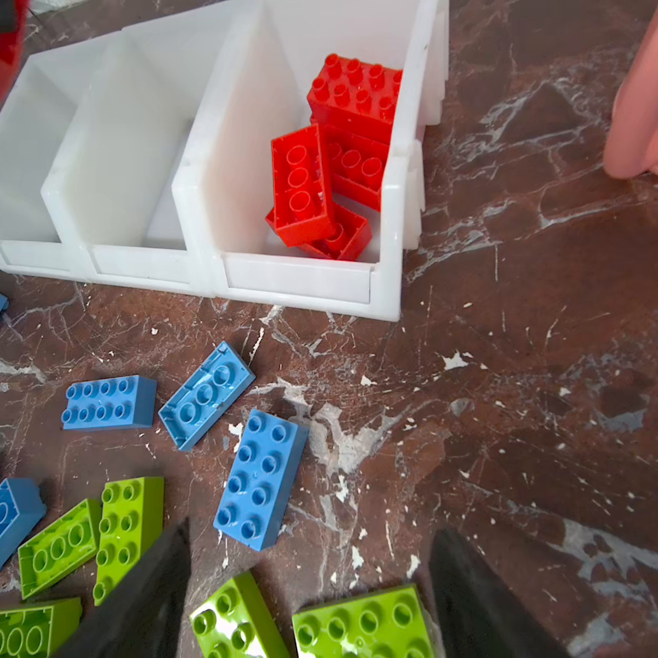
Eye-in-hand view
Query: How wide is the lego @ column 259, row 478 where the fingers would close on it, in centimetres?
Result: My estimate is 3.5 cm.
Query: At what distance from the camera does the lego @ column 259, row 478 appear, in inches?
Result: Maybe 8.1 in.
